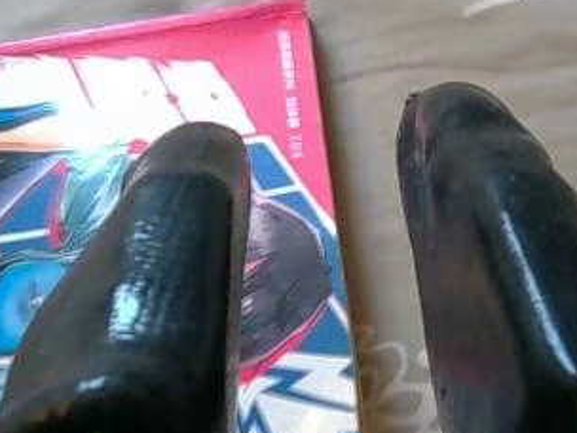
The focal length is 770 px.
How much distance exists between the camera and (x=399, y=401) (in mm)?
173

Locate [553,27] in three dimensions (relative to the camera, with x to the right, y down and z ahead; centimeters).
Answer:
(7.4, -5.3, 20.8)

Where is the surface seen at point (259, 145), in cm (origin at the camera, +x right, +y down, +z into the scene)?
(-0.8, -1.9, 20.4)

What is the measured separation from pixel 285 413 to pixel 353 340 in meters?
0.02

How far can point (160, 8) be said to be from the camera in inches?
9.20

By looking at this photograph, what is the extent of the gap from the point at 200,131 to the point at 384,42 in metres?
0.13

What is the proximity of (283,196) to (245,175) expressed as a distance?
0.10m

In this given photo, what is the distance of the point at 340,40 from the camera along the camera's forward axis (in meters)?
0.22

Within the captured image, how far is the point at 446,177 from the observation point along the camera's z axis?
79mm

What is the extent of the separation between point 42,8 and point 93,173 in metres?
0.07

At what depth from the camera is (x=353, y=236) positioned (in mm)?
192

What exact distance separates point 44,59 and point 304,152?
8.7cm

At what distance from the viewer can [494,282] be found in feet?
0.21

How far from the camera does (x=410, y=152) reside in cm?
9.7

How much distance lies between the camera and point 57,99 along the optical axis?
8.65 inches

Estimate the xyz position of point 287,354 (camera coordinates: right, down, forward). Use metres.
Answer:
(0.000, 0.032, 0.177)

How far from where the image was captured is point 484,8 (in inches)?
8.48
